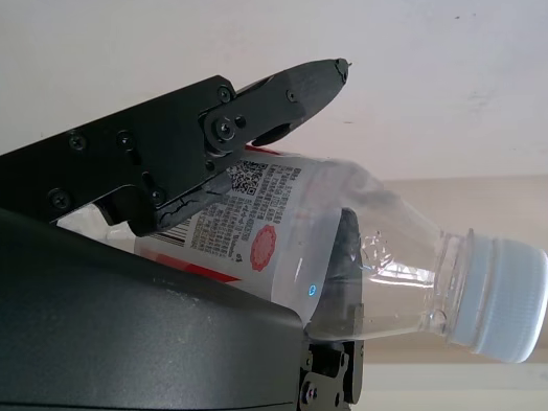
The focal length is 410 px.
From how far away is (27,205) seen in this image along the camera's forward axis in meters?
0.07

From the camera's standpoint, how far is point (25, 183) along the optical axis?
2.81 inches

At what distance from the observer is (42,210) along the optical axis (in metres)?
0.07

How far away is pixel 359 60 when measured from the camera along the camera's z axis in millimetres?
302

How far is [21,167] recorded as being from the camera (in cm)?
7.1

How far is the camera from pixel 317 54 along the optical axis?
0.30 meters

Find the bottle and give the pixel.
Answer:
(349,249)

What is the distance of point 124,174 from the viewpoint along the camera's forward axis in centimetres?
8.1
